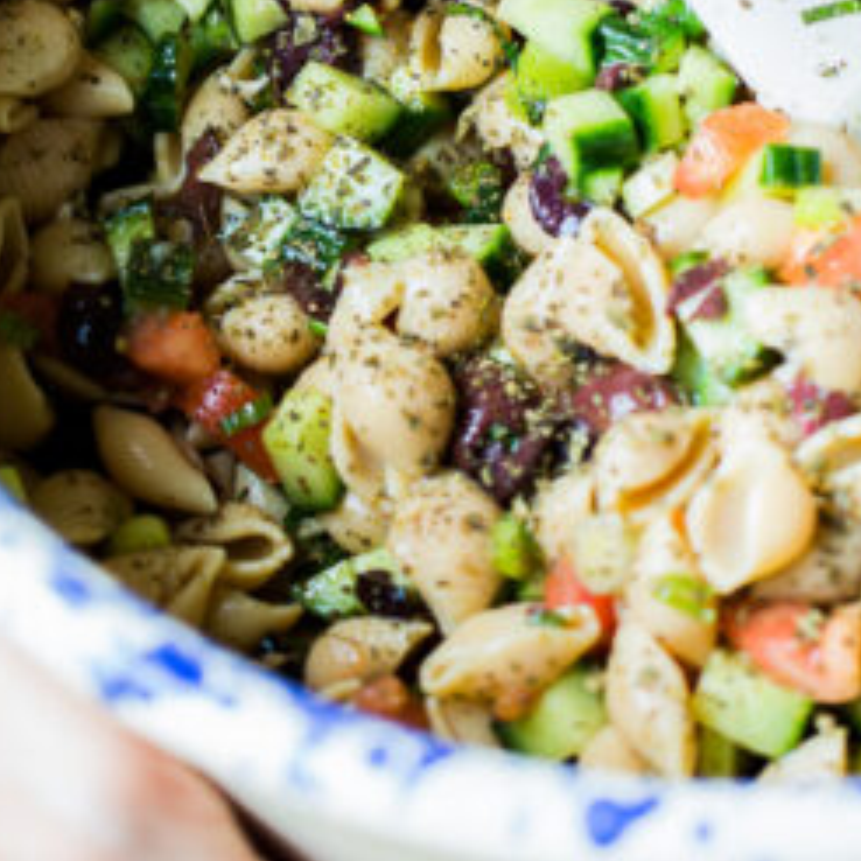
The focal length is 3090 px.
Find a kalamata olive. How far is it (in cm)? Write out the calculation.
Location: (505, 428)
Edge pixels: (481, 358), (526, 488)
Apparent size = √((526 − 481)² + (488 − 358)²) = 138 px
Actual size ≈ 2.0 cm
Distance from the camera = focal length × actual size / apparent size = 3090 × 2.0 / 138 = 44.8 cm
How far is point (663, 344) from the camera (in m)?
0.459
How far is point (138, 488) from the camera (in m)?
0.463
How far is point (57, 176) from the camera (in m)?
0.488
